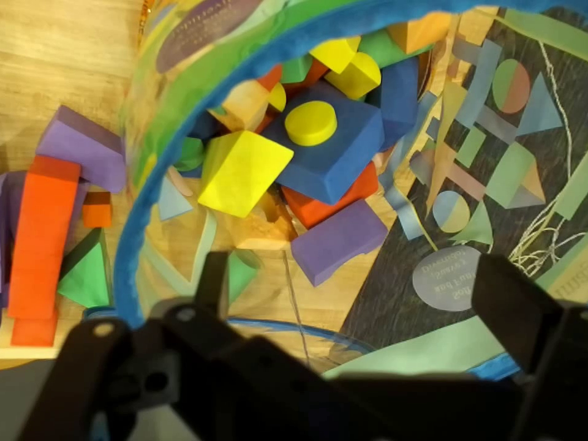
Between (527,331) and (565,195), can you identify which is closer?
(527,331)

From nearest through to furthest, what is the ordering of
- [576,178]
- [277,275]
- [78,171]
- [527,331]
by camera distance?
[527,331], [576,178], [78,171], [277,275]

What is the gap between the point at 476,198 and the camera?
37.4cm

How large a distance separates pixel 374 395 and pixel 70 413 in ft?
0.187

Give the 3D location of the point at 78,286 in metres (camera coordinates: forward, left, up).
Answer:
(0.438, 0.215, -0.066)

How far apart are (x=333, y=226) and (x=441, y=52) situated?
7.70 inches

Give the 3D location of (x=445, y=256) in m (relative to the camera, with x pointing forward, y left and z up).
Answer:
(0.369, -0.122, -0.029)

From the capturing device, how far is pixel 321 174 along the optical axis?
13.03 inches

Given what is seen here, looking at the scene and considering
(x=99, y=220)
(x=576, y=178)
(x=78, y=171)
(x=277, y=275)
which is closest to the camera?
(x=576, y=178)

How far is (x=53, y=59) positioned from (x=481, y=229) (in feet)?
1.205

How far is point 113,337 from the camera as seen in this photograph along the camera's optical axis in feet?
0.329

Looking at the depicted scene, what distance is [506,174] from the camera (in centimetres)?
34.8

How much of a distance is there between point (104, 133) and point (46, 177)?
0.067m

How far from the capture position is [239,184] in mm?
320

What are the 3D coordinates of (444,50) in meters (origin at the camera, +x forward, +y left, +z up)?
(0.426, -0.140, 0.158)

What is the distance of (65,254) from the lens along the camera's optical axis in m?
0.432

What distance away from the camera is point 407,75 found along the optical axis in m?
0.429

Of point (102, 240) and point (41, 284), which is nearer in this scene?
point (41, 284)

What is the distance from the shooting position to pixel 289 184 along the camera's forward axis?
362 mm

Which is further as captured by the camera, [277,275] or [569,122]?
[277,275]

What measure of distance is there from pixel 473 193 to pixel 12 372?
185.4 centimetres

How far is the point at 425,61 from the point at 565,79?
163 millimetres

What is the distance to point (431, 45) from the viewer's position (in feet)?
1.396
